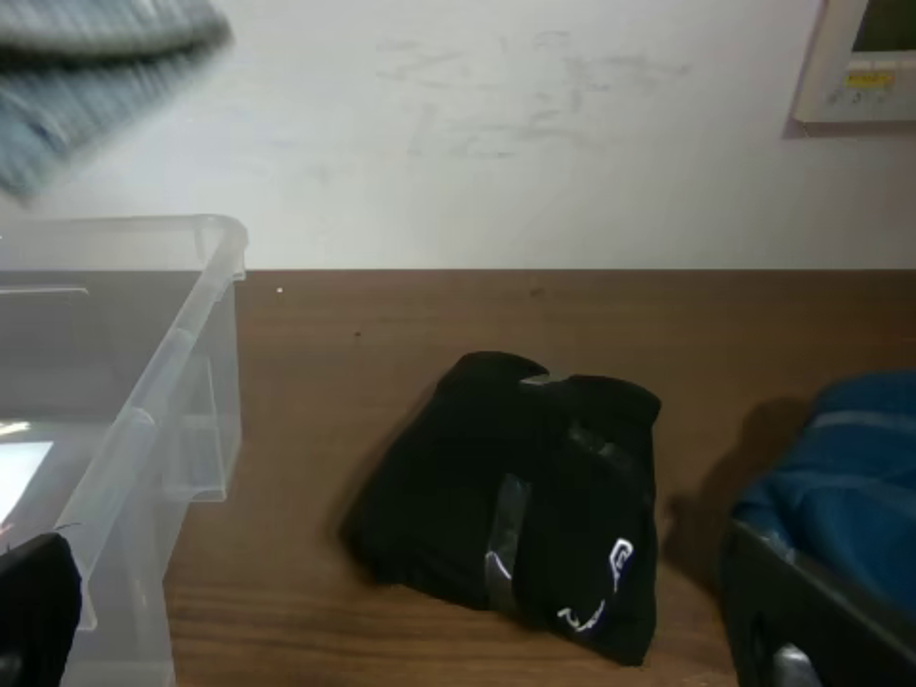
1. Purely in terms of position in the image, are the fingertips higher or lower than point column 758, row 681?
Higher.
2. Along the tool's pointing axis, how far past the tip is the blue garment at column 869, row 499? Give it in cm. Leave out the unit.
14.3
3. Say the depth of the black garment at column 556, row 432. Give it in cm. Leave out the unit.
30.8
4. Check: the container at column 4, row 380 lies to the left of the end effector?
Yep.
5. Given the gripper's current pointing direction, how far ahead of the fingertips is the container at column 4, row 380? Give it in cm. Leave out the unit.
27.5
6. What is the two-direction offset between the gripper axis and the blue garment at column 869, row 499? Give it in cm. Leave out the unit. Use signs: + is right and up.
21.5, -10.1
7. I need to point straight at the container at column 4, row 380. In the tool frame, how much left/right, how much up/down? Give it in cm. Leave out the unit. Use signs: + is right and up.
-23.7, -11.6
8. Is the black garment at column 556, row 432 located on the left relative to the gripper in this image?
Nope.
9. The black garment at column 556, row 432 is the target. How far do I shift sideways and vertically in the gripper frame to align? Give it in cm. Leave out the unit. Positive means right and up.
9.1, -9.8
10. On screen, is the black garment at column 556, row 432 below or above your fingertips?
Above.
